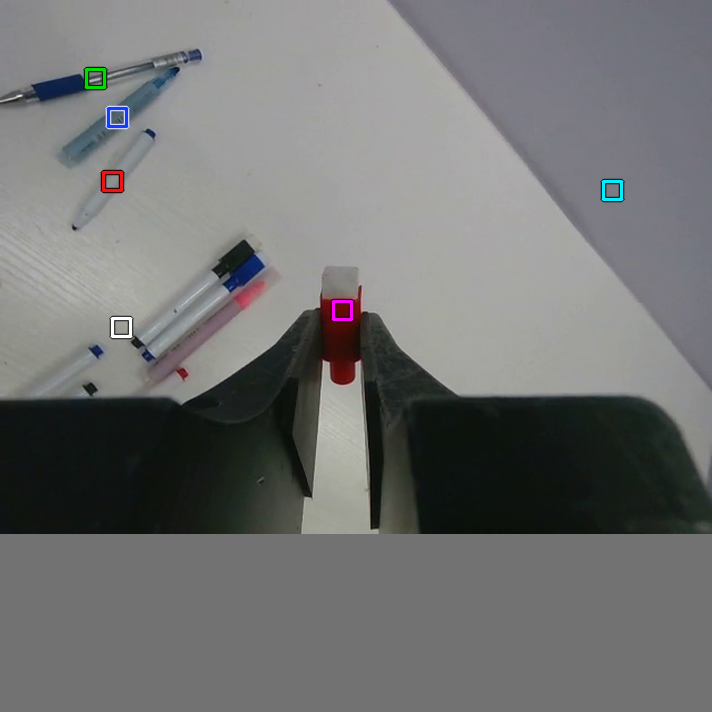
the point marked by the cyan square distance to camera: 0.463 m
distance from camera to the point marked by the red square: 0.287 m
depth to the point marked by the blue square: 0.289 m
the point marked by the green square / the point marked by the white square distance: 0.167 m
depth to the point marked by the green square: 0.287 m
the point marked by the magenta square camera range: 0.138 m
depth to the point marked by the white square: 0.284 m
